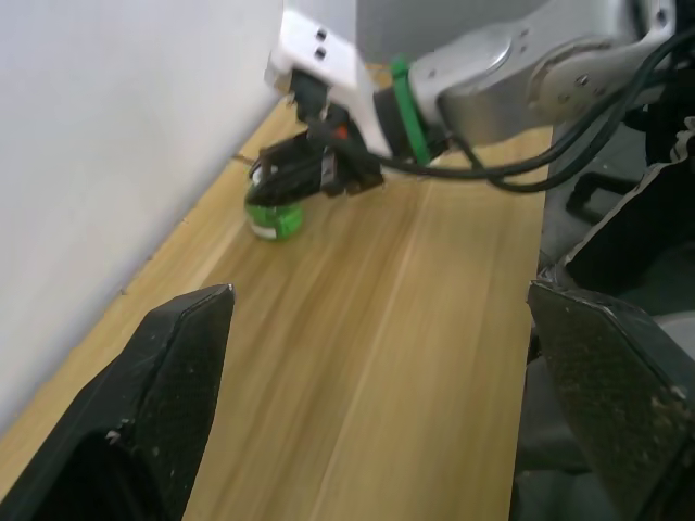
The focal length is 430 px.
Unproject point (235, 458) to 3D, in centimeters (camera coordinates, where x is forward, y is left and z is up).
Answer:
(24.5, 6.4, -11.5)

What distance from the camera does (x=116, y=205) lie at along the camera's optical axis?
31.6cm

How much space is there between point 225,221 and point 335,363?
164 millimetres

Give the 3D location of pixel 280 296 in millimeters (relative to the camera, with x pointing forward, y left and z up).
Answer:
(314, 48, -28)

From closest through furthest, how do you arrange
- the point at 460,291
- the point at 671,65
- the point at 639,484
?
1. the point at 639,484
2. the point at 671,65
3. the point at 460,291

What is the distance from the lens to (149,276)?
33.8 cm

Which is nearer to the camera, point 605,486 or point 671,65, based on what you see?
point 605,486

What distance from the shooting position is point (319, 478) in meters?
0.236

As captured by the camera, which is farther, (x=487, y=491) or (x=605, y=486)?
(x=487, y=491)

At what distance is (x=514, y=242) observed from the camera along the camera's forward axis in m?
0.335

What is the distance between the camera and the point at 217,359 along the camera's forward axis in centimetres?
8.9

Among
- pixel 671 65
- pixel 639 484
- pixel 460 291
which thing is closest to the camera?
pixel 639 484

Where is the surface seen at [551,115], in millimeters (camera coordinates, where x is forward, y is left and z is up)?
(238, -115, 80)

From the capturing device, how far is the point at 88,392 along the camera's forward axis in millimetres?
62

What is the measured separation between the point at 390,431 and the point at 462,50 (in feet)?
0.734

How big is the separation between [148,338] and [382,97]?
0.221 metres

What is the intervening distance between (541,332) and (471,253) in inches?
9.47

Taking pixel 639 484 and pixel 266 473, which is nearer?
pixel 639 484

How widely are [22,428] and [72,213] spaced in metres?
0.141

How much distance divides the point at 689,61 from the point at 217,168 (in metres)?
0.371

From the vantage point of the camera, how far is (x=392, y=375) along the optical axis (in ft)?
0.889

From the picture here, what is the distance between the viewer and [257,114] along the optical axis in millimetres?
476

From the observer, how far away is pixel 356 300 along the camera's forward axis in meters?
0.309
